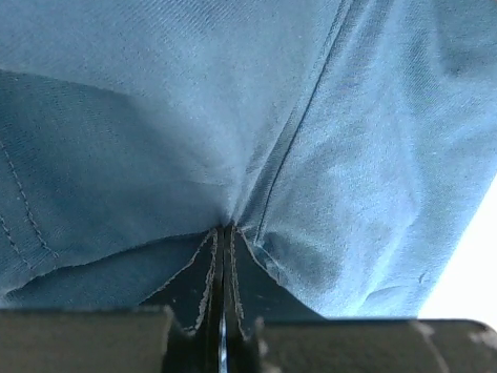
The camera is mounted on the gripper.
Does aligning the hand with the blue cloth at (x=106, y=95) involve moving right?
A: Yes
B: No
B
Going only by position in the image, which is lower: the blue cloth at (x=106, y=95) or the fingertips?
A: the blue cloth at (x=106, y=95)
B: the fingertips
B
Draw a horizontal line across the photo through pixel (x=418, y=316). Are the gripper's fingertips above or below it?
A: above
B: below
A
